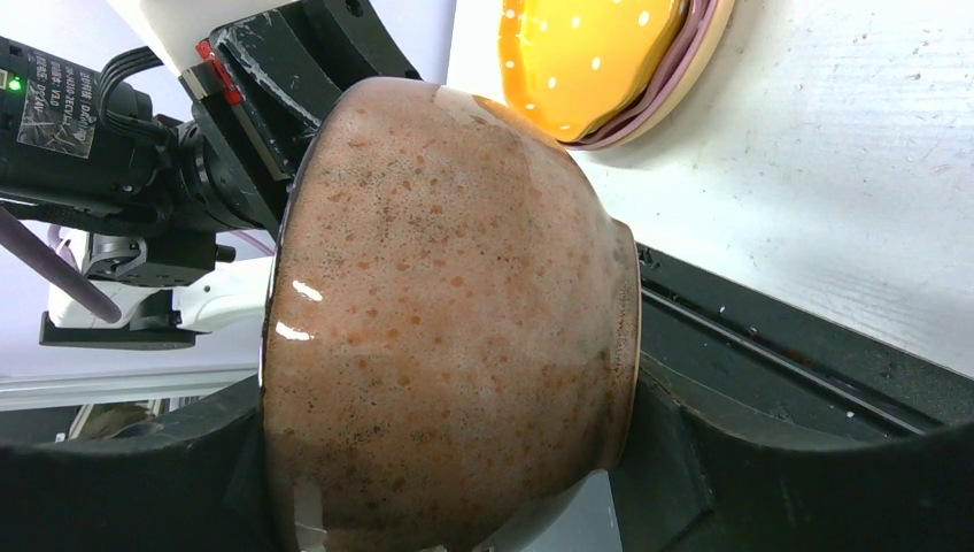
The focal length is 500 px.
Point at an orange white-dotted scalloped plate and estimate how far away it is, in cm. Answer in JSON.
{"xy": [579, 46], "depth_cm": 34.3}
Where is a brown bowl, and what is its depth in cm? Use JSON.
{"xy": [451, 328], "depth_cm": 8.4}
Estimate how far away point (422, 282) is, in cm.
8.3
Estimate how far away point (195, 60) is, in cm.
16.0
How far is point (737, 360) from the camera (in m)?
0.28
